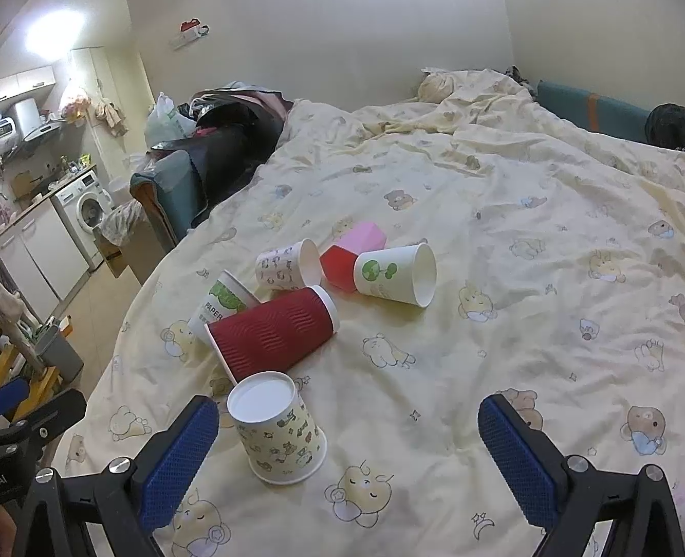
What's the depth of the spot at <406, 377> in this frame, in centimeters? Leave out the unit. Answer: 28.8
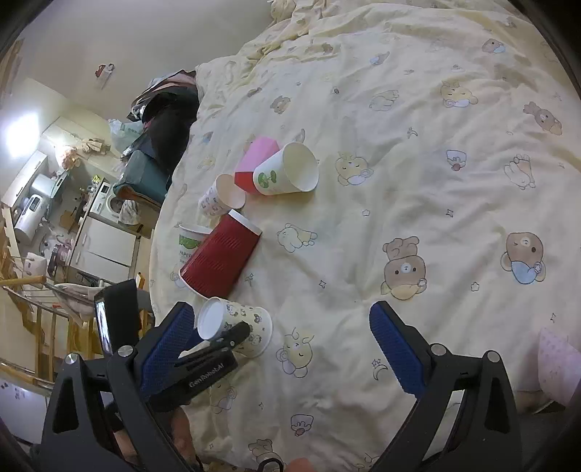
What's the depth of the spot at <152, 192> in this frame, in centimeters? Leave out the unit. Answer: 63.0
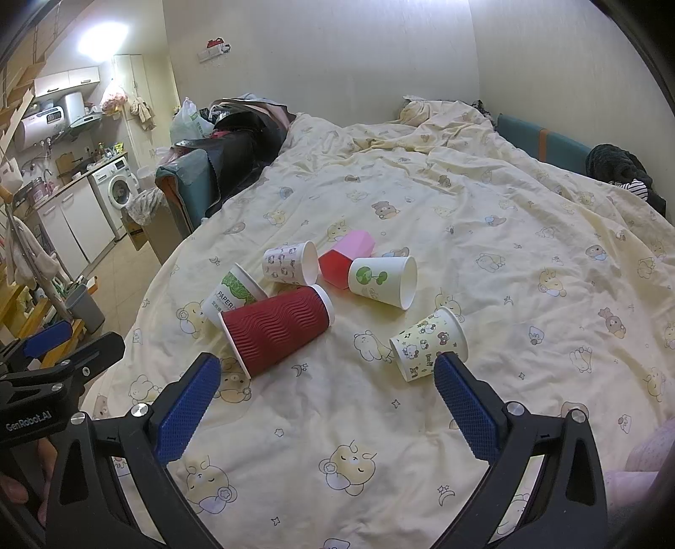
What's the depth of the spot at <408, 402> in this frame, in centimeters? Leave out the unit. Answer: 25.1
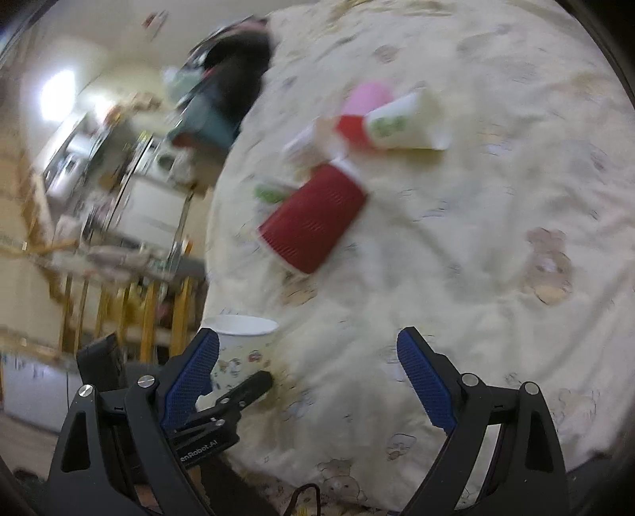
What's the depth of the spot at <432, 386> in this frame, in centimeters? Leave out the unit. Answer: 7.3
